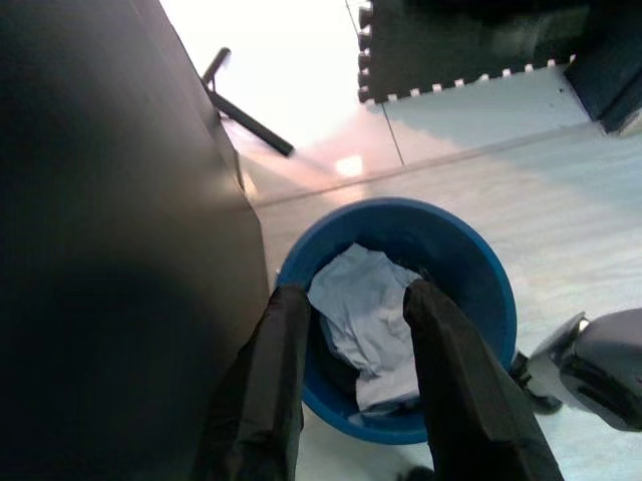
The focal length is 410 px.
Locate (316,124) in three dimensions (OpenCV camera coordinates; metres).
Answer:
(-0.017, -0.254, 0.900)

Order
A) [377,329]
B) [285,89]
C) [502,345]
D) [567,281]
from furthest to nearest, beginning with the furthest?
[285,89] → [567,281] → [377,329] → [502,345]

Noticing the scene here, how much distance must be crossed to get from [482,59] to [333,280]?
573 mm

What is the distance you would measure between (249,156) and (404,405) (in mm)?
589

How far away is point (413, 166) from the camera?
0.86m

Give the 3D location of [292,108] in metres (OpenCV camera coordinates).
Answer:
(-0.072, -0.295, 0.916)

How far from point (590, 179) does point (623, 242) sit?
14.1cm

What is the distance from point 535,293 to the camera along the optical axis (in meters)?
0.76

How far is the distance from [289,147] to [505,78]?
0.51m

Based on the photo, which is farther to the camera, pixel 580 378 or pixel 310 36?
pixel 310 36

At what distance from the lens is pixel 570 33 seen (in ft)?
2.70

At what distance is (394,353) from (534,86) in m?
0.69

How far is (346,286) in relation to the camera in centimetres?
62.0

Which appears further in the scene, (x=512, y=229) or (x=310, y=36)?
(x=310, y=36)

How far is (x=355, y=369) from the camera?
63.8 centimetres

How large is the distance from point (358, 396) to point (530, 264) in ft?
1.45

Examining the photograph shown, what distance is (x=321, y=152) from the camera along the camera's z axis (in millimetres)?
878

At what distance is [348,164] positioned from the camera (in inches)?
34.10

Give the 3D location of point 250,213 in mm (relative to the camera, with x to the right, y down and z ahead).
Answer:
(-136, -48, 753)

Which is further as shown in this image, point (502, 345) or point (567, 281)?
point (567, 281)

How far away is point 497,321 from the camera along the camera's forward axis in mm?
511

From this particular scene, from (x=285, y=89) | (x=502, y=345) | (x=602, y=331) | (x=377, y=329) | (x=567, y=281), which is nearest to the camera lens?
(x=602, y=331)

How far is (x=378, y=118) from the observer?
0.90 metres
